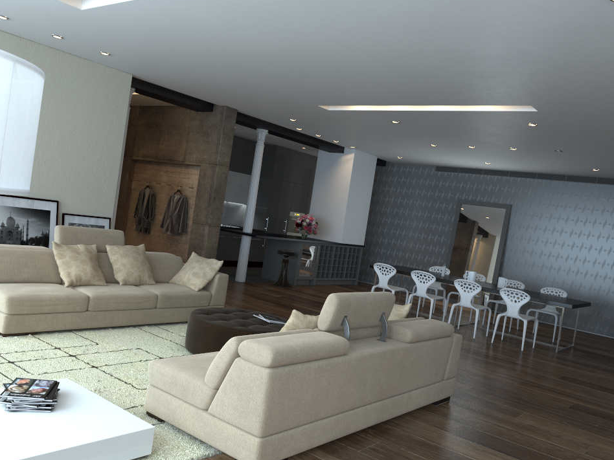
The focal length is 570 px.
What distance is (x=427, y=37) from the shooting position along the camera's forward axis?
184 inches

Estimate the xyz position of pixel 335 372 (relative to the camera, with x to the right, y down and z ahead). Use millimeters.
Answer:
(172, 871, 3502)

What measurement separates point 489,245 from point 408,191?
2378 millimetres

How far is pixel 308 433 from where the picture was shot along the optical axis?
3.37m

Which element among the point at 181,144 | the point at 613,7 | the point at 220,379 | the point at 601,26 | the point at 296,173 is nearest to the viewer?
the point at 220,379

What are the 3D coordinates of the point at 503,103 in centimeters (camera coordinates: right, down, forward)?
(220, -142, 644)

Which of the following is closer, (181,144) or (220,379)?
(220,379)

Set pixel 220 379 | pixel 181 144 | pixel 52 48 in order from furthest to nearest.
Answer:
pixel 181 144 → pixel 52 48 → pixel 220 379

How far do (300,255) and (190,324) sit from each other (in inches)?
248

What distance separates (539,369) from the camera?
6907mm

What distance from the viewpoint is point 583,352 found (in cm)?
859

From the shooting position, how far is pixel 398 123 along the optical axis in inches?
341

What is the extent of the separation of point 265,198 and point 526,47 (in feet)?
32.1

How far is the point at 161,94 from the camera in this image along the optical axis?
873 centimetres

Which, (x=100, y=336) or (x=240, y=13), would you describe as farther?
(x=100, y=336)

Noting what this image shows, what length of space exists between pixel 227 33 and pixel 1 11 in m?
2.41

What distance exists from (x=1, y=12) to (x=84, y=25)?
0.84m

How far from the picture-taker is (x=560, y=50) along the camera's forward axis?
4.49m

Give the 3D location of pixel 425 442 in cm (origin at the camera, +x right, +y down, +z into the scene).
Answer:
(82, 146, 394)

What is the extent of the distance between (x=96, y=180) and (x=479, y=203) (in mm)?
8107

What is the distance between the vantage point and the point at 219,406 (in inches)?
127

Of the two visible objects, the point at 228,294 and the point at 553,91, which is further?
the point at 228,294

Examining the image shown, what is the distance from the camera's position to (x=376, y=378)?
12.9ft
